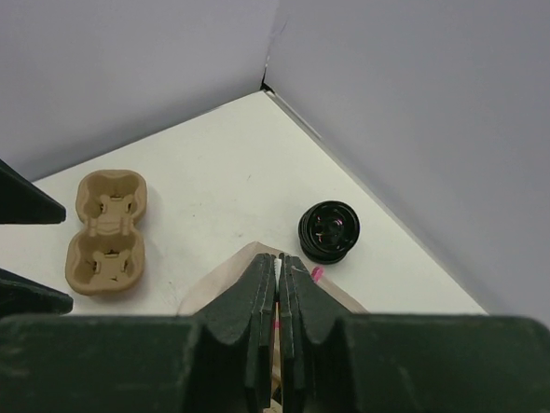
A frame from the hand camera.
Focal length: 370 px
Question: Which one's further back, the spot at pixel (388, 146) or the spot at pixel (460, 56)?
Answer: the spot at pixel (388, 146)

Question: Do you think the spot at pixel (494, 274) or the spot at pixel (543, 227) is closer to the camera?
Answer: the spot at pixel (543, 227)

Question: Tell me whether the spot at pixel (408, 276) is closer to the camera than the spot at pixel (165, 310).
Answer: nope

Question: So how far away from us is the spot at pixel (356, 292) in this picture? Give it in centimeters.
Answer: 64 cm

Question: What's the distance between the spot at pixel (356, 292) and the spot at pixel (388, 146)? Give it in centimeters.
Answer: 28 cm

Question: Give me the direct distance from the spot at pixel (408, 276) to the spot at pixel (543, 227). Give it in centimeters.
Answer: 23 cm

